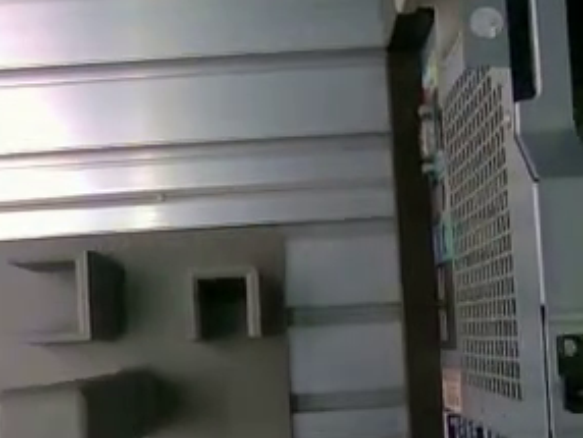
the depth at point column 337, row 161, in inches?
Roughly 14.9 inches.

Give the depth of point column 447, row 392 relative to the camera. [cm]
Roughly 33.7 centimeters.

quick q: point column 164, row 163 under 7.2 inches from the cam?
No.

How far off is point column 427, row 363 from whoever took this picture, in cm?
Roughly 34.9 centimeters.

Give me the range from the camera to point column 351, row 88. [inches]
Roughly 15.1 inches.

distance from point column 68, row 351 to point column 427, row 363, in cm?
Roughly 16.0 centimeters.

